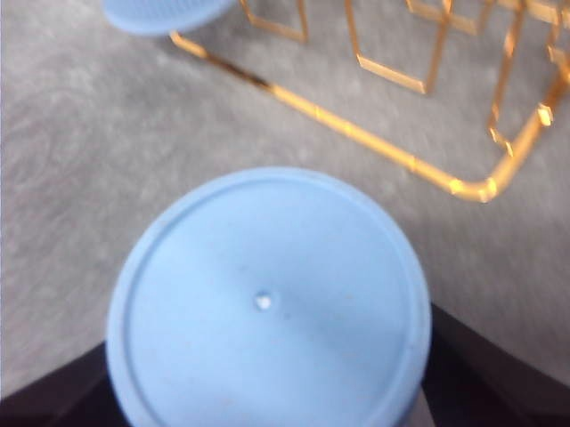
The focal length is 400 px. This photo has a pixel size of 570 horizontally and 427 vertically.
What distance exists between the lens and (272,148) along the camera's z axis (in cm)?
21.9

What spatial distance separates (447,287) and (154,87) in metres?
0.207

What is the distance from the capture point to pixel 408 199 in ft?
0.632

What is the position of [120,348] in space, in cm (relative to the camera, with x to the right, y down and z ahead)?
(-3.1, 2.5, 7.4)

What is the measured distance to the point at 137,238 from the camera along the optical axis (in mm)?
209

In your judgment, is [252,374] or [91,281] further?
[91,281]

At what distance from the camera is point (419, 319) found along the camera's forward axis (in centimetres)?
7.5

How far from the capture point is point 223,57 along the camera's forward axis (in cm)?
25.6

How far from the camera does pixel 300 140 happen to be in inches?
8.60

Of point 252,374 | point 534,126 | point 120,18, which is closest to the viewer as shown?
point 252,374

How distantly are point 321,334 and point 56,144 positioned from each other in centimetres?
23.9

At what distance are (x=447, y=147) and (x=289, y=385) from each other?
16.4 cm

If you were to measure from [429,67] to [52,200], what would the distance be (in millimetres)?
225

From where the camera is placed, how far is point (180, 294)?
7.9 cm

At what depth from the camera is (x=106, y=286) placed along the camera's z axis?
0.201m

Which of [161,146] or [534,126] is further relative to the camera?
[161,146]

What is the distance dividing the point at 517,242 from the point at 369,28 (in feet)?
0.496

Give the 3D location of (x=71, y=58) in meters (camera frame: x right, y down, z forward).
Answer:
(-0.154, -0.108, 0.282)

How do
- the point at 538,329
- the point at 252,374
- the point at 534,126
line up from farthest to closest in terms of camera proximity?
1. the point at 534,126
2. the point at 538,329
3. the point at 252,374

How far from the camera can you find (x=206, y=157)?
0.225 metres

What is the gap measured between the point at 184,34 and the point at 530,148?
22.1 cm

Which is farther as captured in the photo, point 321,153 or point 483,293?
point 321,153

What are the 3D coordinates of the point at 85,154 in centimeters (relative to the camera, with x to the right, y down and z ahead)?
(-12.4, -3.5, 24.1)
